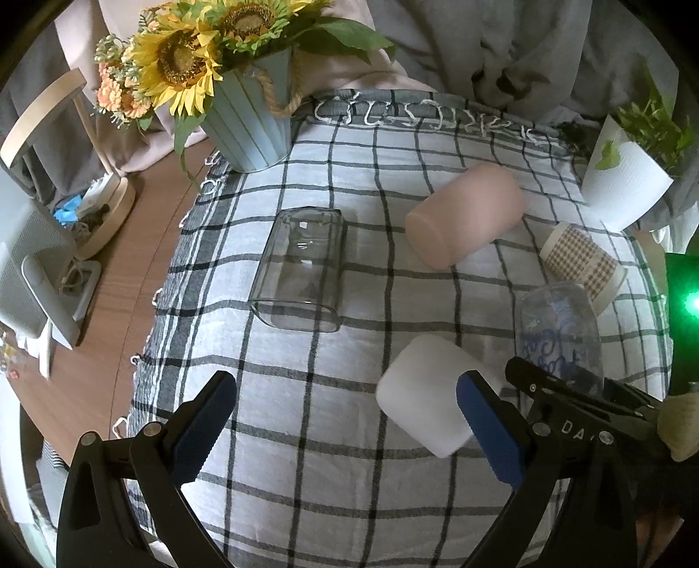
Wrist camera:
Operator: dist the white cup at (430, 393) to the blue sunflower pot at (251, 126)?
(A) 24.3 in (B) 12.7 in (C) 6.7 in
Robot: (B) 12.7 in
Operator: Any idea how far the checked cloth at (306, 437) is from the pink cup at (465, 214)?
(A) 2.8 in (B) 8.7 in (C) 5.0 in (D) 1.6 in
Robot: (B) 8.7 in
Operator: If I drew a straight line from the spot at (320, 349) to the spot at (395, 487), how long would it be?
(A) 10.4 in (B) 5.1 in (C) 21.3 in
Robot: (B) 5.1 in
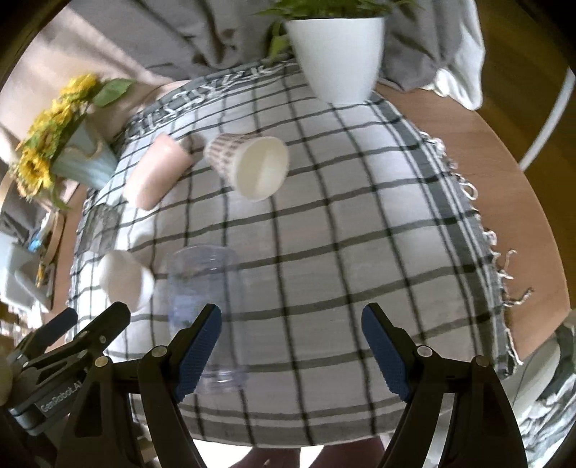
Operator: dist the spot at (322, 160) to the white cup at (124, 281)?
(A) 23.6 in (B) 5.2 in (C) 11.0 in (D) 50.6 in
Robot: (C) 11.0 in
Operator: Any idea how far the checked paper cup at (248, 167) is from the pink cup at (153, 176)?
(A) 6.2 in (B) 10.5 in
Robot: (A) 6.2 in
Operator: If I drew a straight line from the spot at (350, 136) to the spot at (300, 217), how long would it be?
(A) 8.2 in (B) 3.6 in (C) 12.4 in (D) 5.4 in
Robot: (D) 5.4 in
